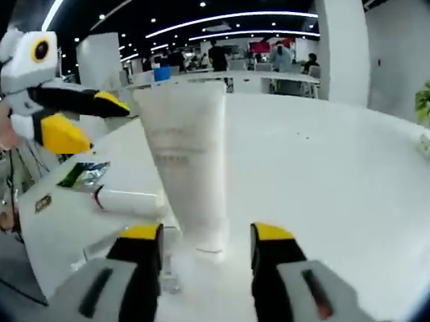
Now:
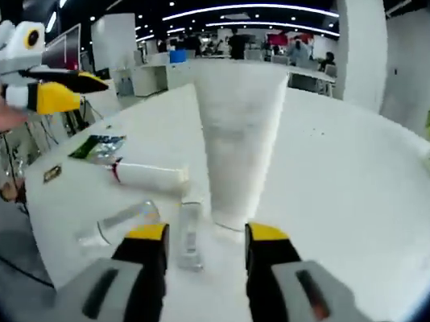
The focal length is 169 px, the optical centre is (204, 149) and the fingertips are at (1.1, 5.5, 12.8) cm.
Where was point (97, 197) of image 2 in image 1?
[82, 224]
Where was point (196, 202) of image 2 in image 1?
[172, 226]
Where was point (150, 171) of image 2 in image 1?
[131, 197]
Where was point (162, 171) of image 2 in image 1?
[141, 197]
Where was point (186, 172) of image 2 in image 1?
[161, 198]
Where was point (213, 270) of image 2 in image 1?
[192, 290]
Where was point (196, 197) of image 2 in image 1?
[173, 221]
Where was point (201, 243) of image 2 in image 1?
[179, 266]
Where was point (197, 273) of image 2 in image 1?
[175, 295]
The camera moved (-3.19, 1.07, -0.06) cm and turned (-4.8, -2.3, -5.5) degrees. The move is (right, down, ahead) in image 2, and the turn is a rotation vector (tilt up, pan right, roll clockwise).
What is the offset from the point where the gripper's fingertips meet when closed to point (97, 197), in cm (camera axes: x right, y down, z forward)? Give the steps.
In image 1: (82, 224)
Lens distortion: too large to triangulate
Depth ≈ 24.1 cm
Right of the camera ≈ -18.6 cm
Down from the camera ≈ 8.3 cm
From the fingertips = (right, down, depth) - fingertips = (-18.6, 8.3, 24.1) - (1.1, 5.5, 12.8) = (-19.7, 2.8, 11.3) cm
If I closed now, would that point be between the fingertips? no
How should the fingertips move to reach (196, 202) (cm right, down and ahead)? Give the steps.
In image 1: (172, 226)
Lens distortion: too large to triangulate
Depth ≈ 21.3 cm
Right of the camera ≈ -1.1 cm
Down from the camera ≈ 6.9 cm
From the fingertips = (right, down, depth) - fingertips = (-1.1, 6.9, 21.3) - (1.1, 5.5, 12.8) = (-2.2, 1.4, 8.5) cm
If I closed now, would that point be between the fingertips? no
